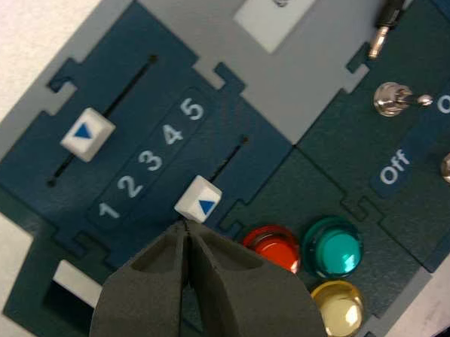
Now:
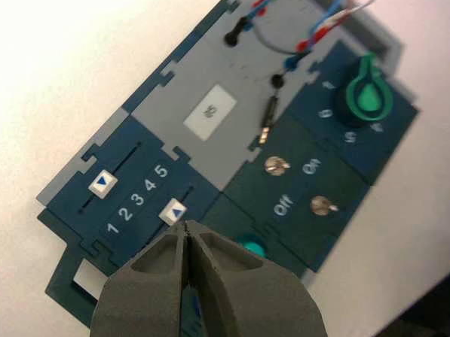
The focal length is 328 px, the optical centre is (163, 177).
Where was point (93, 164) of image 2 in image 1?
[70, 97]
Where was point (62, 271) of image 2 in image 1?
[28, 280]
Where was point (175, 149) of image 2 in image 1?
[218, 68]
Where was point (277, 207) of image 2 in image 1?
[386, 172]
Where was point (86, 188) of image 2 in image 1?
[58, 143]
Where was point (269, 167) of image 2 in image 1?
[380, 101]
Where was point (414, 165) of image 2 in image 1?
out of view
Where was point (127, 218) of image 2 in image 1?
[134, 193]
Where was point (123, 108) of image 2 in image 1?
out of view
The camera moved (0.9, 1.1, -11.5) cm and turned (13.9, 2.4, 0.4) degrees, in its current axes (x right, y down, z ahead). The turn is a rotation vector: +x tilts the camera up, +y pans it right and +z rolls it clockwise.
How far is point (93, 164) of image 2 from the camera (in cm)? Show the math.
Same point in image 1: (70, 97)
Lens distortion: small
Corrected for the turn = (70, 97) rotated by (-13.9, -2.4, -0.4) degrees = (58, 178)
Parallax in x = 58 − 93 = -35 px
Pixels from centre = 58 − 163 = -105 px
Depth = (focal length × move right − pixels from centre × move ahead) / parallax = (328 × 0.9 − (-105) × (-11.5)) / (-35) = (295.2 − 1207.5) / (-35) = -912.3 / (-35) = 26.1 cm
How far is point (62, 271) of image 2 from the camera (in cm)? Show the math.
Same point in image 1: (28, 280)
Lens distortion: small
Corrected for the turn = (28, 280) rotated by (-13.9, -2.4, -0.4) degrees = (-5, 381)
Parallax in y = 381 − 271 = 110 px
Pixels from centre = 381 − 177 = 204 px
Depth = (focal length × move down − pixels from centre × move ahead) / parallax = (328 × 1.1 − 204 × (-11.5)) / 110 = (360.8 − (-2346)) / 110 = 2706.8 / 110 = 24.6 cm
